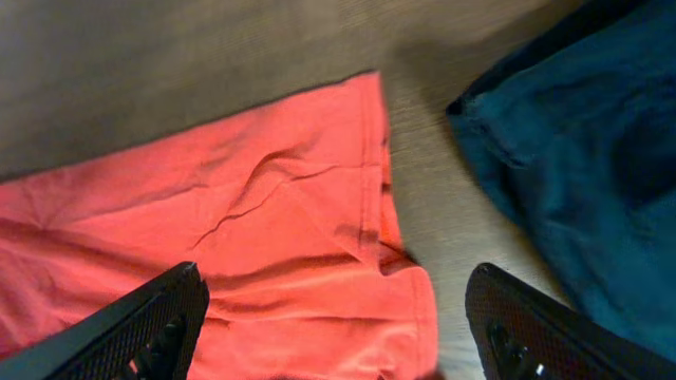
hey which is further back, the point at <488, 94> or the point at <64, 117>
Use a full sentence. Checking the point at <488, 94> against the point at <64, 117>, the farther from the camera turns out to be the point at <64, 117>.
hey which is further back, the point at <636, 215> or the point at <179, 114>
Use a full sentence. Checking the point at <636, 215> against the point at <179, 114>, the farther from the camera turns out to be the point at <179, 114>.
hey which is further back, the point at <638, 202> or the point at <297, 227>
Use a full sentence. Checking the point at <638, 202> against the point at <297, 227>, the farther from the camera turns out to be the point at <297, 227>.
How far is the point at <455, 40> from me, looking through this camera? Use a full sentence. In this image, the depth of the point at <455, 40> is roughly 257 millimeters.
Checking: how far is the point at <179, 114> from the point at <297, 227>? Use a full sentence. distance from the point at <179, 114> to the point at <297, 227> is roughly 144 millimeters
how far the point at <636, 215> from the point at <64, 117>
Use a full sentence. The 3D distance between the point at <636, 215> and the point at <64, 117> comes to 433 millimeters.
